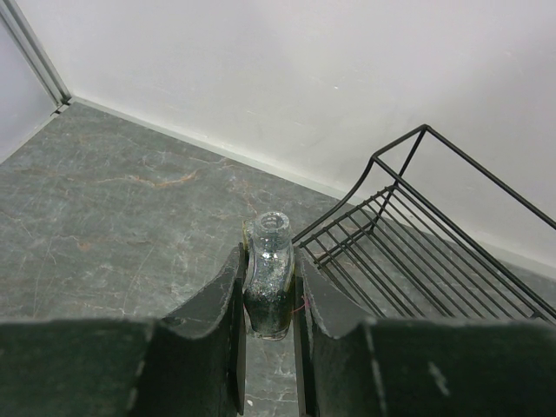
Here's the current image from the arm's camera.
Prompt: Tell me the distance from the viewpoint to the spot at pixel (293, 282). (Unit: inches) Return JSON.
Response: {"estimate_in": 4.8}

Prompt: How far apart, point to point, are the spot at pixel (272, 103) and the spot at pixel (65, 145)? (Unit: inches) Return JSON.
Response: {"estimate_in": 16.8}

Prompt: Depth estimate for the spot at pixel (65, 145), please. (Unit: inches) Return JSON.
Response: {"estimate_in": 26.0}

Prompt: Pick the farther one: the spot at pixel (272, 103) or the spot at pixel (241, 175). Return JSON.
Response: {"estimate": "spot at pixel (241, 175)"}

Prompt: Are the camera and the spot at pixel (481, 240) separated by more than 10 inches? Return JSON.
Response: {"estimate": true}

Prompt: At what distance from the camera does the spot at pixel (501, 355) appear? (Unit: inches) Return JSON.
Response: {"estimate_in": 1.3}

